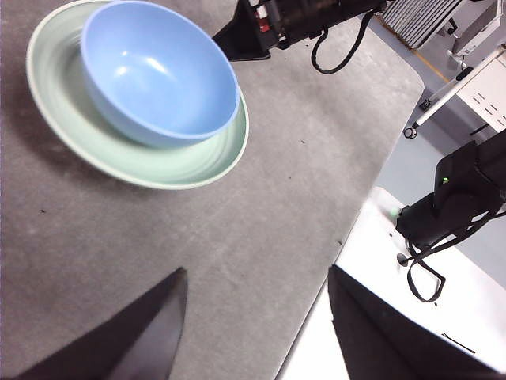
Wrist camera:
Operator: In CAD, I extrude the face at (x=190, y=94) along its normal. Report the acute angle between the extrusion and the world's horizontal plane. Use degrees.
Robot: 57°
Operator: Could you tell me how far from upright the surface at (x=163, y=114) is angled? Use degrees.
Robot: 75°
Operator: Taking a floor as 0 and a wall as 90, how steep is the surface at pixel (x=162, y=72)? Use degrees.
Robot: 40°
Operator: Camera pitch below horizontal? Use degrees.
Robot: 47°
